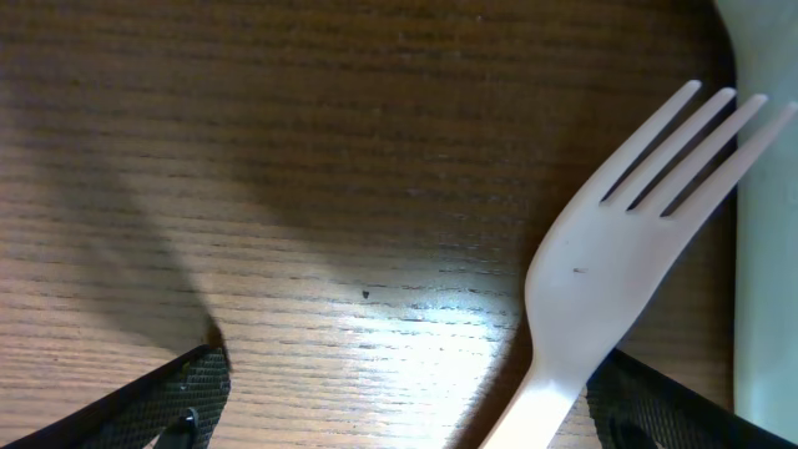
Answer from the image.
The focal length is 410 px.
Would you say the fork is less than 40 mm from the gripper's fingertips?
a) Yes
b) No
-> b
